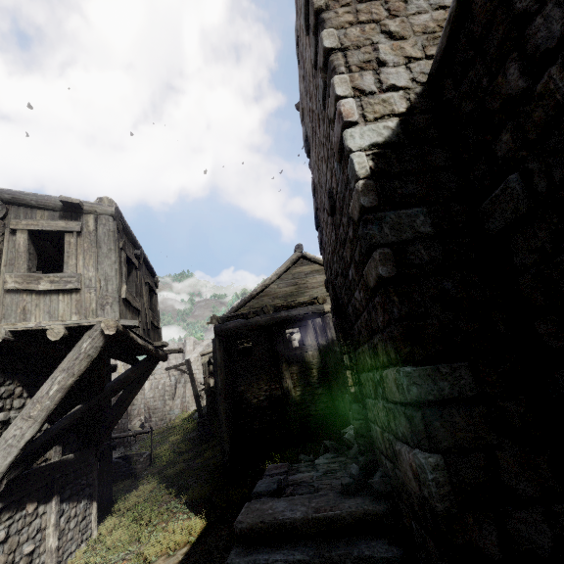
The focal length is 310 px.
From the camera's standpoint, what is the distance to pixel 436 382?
9.40 feet

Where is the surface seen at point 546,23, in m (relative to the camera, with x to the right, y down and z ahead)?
(1.87, -1.82, 2.30)

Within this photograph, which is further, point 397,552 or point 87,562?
point 87,562

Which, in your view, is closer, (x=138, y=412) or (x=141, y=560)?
(x=141, y=560)

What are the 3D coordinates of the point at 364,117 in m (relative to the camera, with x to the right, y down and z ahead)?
(1.03, -2.03, 3.98)

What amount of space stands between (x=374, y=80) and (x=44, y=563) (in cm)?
1087

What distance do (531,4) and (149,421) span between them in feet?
101

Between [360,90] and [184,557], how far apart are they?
9.02m

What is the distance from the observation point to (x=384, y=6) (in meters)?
4.55

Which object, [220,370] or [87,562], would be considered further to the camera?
[220,370]

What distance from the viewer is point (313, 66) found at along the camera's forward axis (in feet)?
17.9

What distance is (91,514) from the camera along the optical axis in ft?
28.6

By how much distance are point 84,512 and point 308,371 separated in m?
9.06

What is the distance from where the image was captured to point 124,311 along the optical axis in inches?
279

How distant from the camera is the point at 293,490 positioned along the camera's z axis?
5.69 meters

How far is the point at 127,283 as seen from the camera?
8126 mm

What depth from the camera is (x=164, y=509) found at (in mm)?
9126

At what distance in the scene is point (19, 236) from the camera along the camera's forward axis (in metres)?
6.48

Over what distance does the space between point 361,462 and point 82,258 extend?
22.6 ft

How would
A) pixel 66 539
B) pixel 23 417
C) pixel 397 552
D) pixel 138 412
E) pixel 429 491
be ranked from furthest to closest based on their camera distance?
pixel 138 412 > pixel 66 539 > pixel 23 417 > pixel 397 552 > pixel 429 491

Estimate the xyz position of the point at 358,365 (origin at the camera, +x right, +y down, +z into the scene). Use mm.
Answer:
(1435, 1568, 5787)

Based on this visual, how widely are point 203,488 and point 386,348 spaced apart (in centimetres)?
1003

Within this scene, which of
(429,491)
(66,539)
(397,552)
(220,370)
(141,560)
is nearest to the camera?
(429,491)
